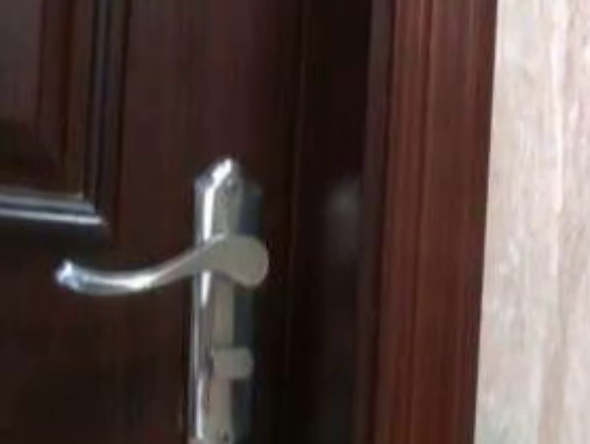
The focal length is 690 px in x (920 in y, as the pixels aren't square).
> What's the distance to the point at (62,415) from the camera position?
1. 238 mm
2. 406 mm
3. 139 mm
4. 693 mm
2. 406 mm
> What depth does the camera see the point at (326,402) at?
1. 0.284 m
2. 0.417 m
2. 0.417 m
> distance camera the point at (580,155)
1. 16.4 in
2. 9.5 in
1. 16.4 in
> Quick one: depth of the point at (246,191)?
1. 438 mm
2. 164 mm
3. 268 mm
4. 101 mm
1. 438 mm
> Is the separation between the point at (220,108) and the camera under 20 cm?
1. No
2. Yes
1. No
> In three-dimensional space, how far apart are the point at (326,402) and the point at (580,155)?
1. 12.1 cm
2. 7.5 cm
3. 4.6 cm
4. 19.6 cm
4. 19.6 cm
